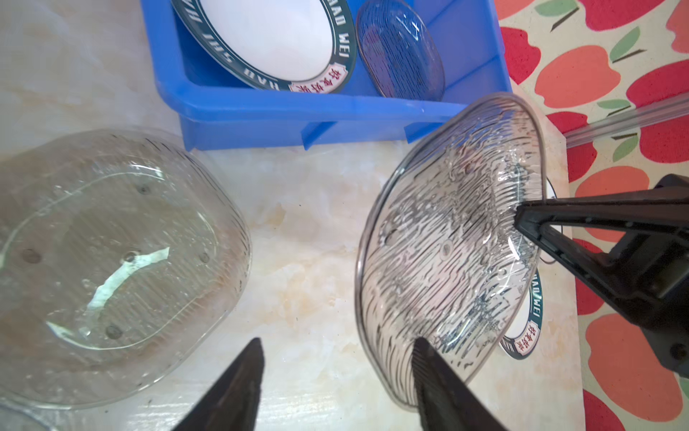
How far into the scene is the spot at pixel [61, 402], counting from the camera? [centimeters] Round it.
14 centimeters.
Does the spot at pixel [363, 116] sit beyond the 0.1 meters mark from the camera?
Yes.
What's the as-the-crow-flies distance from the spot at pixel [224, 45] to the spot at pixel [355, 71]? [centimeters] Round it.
15 centimeters.
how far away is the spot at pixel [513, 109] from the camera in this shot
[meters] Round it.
0.13 meters.
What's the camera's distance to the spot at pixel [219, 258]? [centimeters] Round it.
20 centimeters.
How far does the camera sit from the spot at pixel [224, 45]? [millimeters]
198 millimeters.
